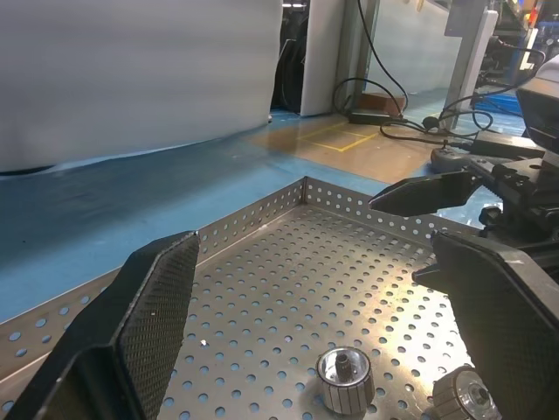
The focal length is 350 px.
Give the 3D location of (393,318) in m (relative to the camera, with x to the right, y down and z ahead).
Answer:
(0.089, 0.085, 0.278)

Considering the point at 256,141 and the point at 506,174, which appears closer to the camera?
the point at 506,174

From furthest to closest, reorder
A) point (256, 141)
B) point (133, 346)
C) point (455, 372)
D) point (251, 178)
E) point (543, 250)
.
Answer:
point (256, 141), point (251, 178), point (455, 372), point (543, 250), point (133, 346)

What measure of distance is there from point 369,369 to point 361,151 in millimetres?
539

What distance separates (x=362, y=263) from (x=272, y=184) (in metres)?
0.214

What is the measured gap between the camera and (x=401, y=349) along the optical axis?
0.250 meters

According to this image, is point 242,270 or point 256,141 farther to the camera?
point 256,141

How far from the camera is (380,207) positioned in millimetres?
239

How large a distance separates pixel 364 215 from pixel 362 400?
9.58 inches

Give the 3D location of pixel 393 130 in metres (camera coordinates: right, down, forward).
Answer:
(0.282, -0.209, 0.881)

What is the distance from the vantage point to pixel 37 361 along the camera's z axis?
0.215 metres

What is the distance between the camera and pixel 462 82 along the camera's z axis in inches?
31.39

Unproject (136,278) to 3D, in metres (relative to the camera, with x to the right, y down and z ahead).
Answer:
(-0.030, 0.014, 0.072)

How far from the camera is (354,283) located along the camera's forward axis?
312mm

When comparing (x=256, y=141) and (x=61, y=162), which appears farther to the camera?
(x=256, y=141)

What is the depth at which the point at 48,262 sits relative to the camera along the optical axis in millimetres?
311

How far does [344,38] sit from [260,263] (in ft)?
2.839

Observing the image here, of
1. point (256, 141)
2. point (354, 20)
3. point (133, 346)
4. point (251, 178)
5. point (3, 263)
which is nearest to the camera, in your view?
point (133, 346)

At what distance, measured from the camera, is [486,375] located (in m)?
0.078

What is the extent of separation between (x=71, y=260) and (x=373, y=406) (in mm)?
282

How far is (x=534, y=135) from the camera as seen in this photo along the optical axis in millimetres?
188

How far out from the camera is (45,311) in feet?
0.721

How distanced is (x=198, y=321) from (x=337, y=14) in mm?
921
